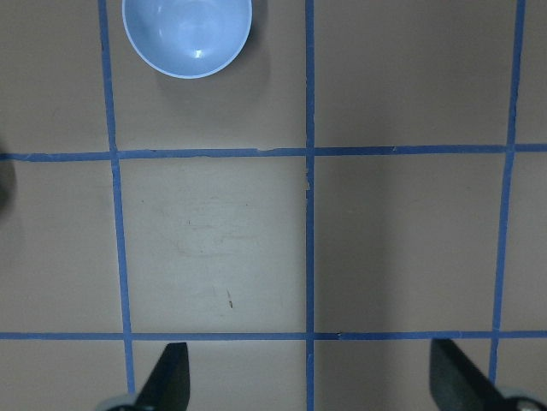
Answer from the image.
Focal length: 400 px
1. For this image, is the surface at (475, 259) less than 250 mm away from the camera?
No.
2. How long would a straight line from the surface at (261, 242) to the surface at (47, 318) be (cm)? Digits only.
30.5
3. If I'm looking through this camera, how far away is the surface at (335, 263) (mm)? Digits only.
506
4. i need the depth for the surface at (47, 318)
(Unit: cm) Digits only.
52.6
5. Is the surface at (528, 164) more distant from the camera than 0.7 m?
No.
